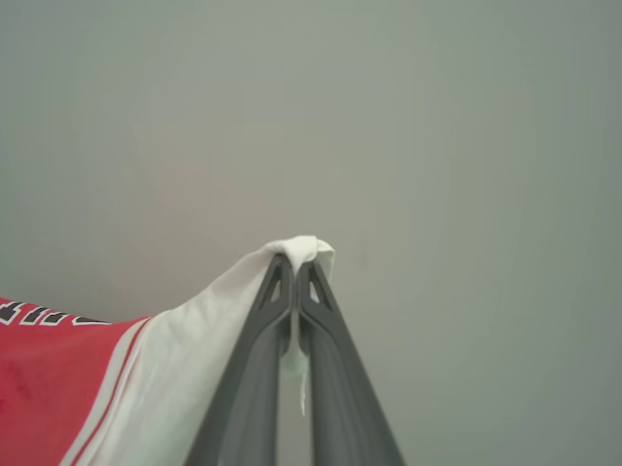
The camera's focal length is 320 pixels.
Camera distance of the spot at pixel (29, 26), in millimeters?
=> 311 mm.
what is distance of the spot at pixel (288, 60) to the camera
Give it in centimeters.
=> 28.6 cm.
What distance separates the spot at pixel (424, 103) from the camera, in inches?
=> 11.2 in.
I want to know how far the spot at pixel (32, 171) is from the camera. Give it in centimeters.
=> 39.0 cm.
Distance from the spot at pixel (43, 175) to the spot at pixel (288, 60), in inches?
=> 14.1 in.
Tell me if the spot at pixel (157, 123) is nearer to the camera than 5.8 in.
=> No.
